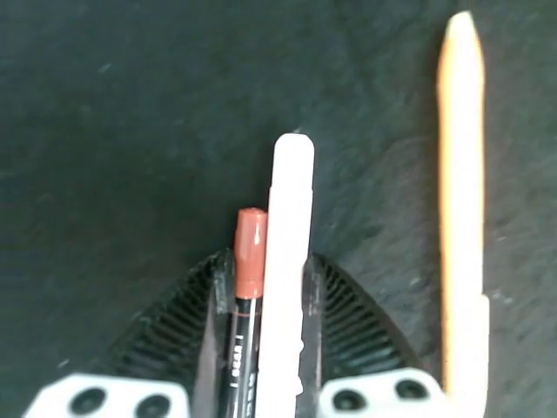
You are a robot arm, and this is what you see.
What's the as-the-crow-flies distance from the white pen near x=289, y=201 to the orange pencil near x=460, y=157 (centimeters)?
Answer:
Around 5.8 centimeters.
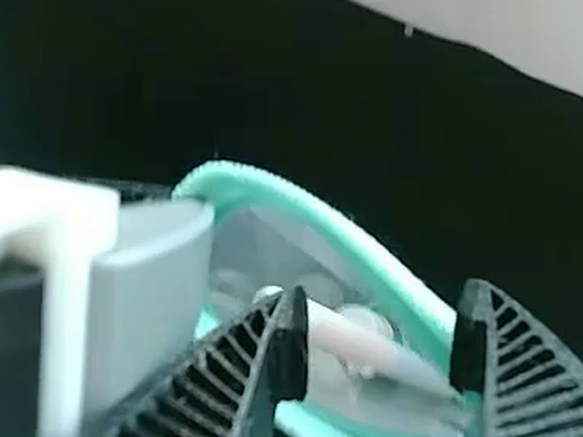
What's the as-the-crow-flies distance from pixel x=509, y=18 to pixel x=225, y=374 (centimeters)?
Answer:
Around 34.3 centimeters.
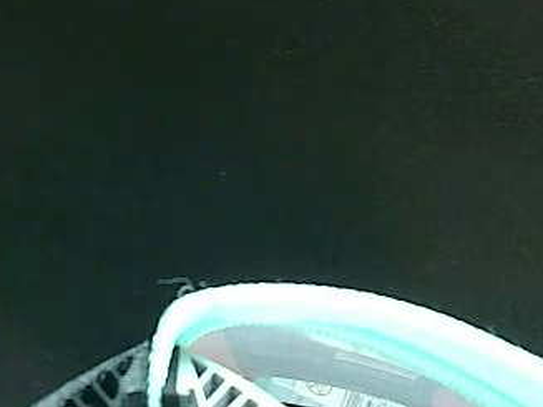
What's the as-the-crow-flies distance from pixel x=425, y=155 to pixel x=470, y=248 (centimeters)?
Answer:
Around 4.3 centimeters.
